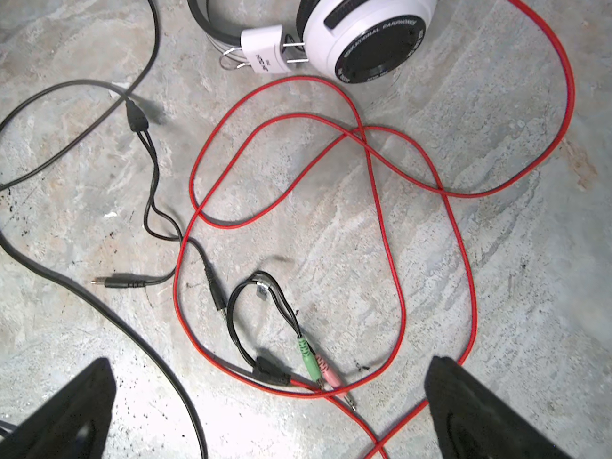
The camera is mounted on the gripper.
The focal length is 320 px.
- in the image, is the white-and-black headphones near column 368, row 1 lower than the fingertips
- No.
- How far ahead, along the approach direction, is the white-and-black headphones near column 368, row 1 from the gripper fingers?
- 16.8 centimeters.
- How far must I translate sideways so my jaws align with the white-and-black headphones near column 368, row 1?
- Right 6.5 centimeters.
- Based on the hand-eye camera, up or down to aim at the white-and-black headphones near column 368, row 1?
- Up.
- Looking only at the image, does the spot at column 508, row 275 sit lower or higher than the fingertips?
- Higher.
